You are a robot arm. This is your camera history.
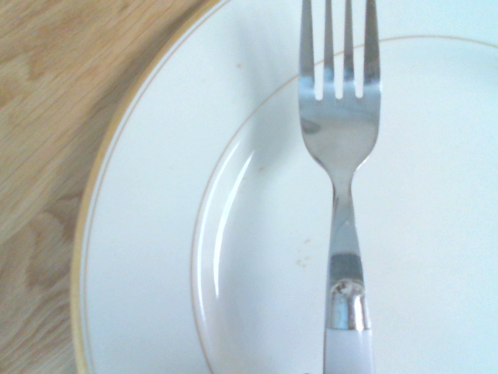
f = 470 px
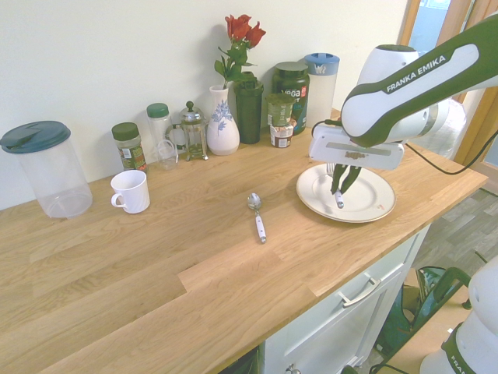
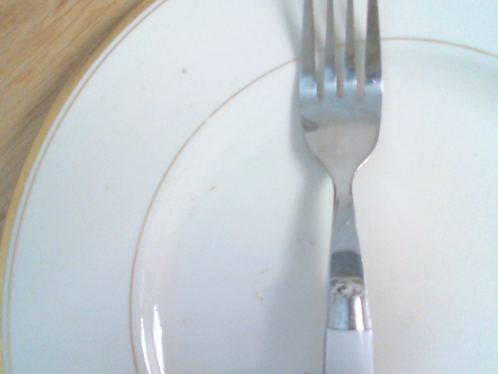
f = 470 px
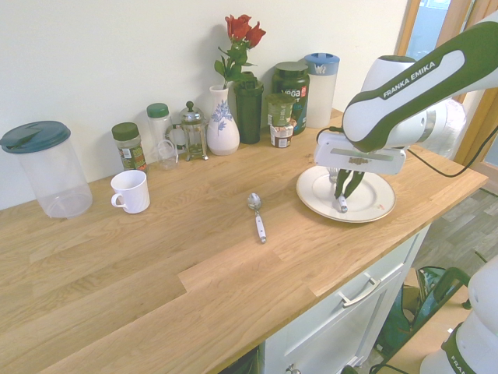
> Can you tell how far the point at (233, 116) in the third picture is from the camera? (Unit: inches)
about 6.5 inches
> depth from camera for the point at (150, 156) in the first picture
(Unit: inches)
about 7.1 inches
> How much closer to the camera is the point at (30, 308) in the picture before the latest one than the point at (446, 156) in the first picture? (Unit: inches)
1.4 inches
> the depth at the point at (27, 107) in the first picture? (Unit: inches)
about 8.5 inches
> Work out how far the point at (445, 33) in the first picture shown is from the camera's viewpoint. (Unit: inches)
about 7.3 inches
